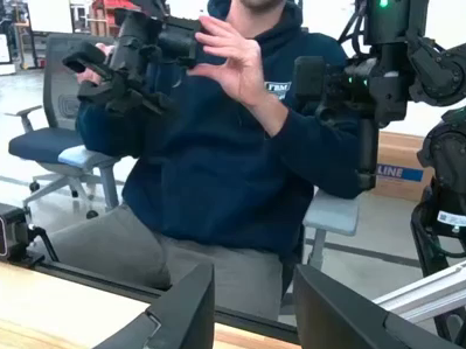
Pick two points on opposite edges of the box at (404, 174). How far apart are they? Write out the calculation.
Real span ≈ 35.0 cm
Opposite edges: (401, 197), (409, 136)
Span in pixels = √((409 - 401)² + (197 - 136)²) = 62 px
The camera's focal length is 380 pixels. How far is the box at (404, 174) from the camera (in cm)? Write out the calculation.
Distance from the camera = focal length × real span / span in pixels = 380 × 35.0 / 62 = 214.5 cm
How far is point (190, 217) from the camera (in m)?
0.596
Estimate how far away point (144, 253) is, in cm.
60.9
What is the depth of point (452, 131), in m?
0.390
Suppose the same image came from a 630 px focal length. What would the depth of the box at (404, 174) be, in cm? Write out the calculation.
Distance from the camera = focal length × real span / span in pixels = 630 × 35.0 / 62 = 355.6 cm
